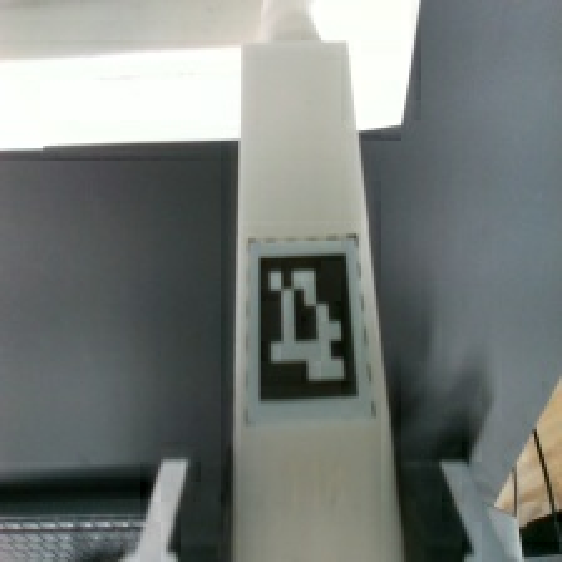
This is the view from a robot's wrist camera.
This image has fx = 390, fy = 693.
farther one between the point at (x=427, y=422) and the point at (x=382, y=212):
point at (x=427, y=422)
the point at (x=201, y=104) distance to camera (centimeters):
18
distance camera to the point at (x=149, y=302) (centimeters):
30
